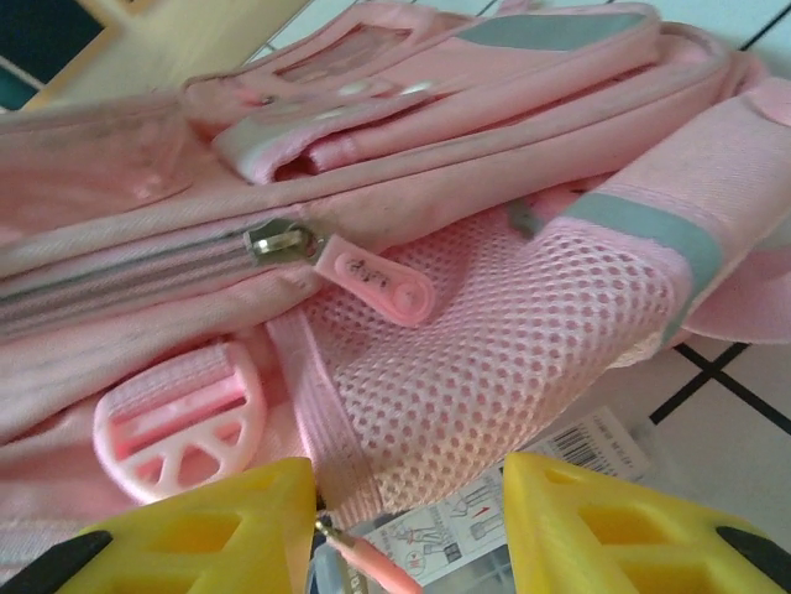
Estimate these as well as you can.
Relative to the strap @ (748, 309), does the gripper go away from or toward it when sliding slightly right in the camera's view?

toward

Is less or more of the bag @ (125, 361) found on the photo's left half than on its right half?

more

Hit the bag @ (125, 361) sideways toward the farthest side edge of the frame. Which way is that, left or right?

right

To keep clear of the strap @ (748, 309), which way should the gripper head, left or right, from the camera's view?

left

